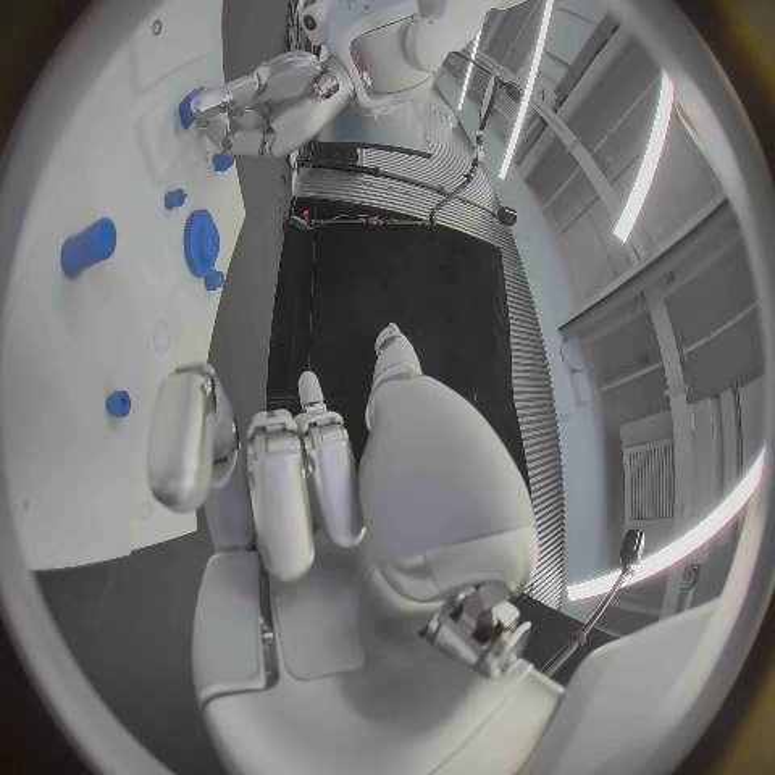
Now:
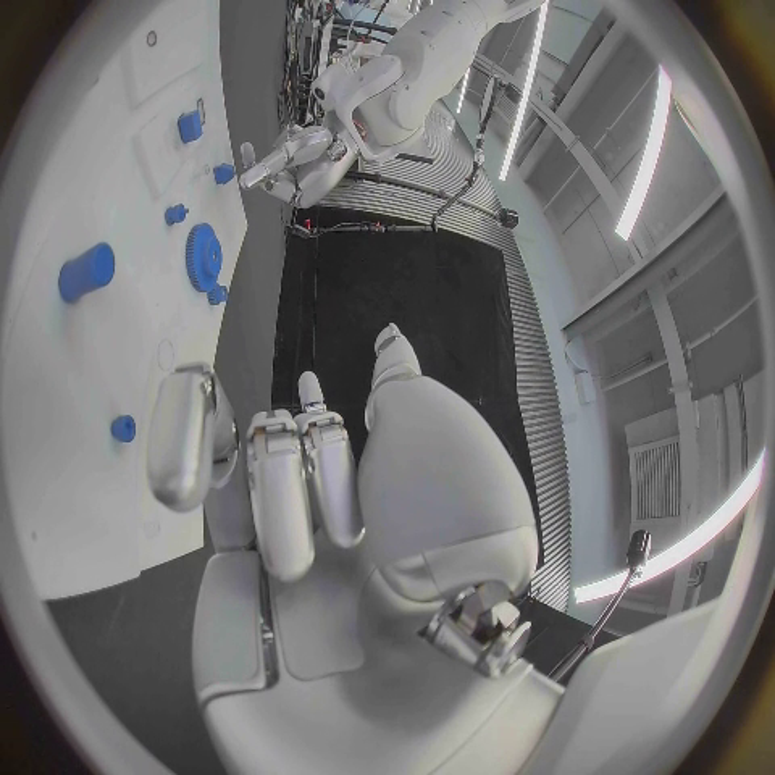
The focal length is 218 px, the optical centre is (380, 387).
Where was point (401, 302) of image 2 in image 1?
[399, 298]
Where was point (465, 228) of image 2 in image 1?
[464, 225]
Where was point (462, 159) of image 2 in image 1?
[462, 155]
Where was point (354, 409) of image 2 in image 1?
[352, 404]
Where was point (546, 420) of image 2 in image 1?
[541, 418]
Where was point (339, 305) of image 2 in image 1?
[336, 298]
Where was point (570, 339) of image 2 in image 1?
[567, 339]
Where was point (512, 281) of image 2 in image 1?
[510, 279]
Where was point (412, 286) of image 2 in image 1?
[409, 281]
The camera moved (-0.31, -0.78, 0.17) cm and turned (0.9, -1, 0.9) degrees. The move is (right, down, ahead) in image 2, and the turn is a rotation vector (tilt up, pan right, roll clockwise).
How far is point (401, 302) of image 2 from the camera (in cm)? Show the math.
Same point in image 1: (399, 298)
Lens distortion: too large to triangulate
Depth by eye ≈ 100.2 cm
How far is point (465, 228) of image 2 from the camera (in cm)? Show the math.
Same point in image 1: (464, 225)
Lens distortion: too large to triangulate
Depth by eye ≈ 134.2 cm
